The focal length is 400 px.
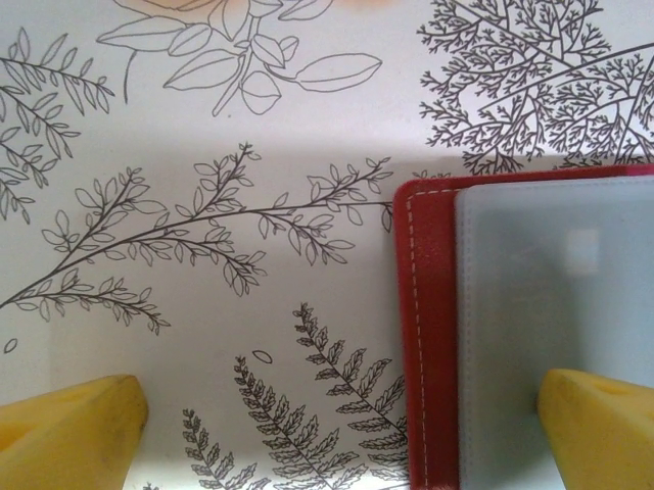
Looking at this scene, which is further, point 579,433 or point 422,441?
point 422,441

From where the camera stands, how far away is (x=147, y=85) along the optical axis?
0.297ft

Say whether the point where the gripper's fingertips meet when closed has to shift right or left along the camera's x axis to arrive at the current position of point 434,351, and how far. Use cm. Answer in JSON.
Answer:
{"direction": "right", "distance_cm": 2.3}

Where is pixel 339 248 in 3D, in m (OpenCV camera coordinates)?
(0.002, 0.001, 0.096)

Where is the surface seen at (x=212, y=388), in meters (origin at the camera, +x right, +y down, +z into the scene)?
(-0.029, 0.035, 0.096)

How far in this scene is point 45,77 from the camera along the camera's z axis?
0.089m

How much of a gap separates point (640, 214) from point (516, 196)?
32mm

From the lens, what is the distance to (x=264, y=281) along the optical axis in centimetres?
9.6

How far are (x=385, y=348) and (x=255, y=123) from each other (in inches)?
2.48

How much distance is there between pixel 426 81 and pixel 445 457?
9.3cm

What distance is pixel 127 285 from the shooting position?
0.305 ft

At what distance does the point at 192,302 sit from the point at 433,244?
58mm

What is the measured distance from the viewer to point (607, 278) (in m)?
0.094

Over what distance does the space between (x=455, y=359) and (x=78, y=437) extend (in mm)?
80

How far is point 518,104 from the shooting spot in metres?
0.098

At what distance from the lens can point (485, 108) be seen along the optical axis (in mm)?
97

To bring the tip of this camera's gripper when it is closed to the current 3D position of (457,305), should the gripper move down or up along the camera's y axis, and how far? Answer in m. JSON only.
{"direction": "up", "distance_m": 0.020}

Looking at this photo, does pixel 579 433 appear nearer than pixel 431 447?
Yes

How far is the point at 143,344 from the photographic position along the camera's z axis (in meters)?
0.094

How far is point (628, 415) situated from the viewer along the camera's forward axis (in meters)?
0.068

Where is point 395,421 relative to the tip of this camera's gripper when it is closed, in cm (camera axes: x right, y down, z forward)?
(1.5, 1.0, 0.7)

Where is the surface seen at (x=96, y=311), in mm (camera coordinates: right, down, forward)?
(-55, 16, 93)

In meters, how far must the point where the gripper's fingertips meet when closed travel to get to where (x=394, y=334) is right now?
0.020

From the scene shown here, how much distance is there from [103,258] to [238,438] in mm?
54
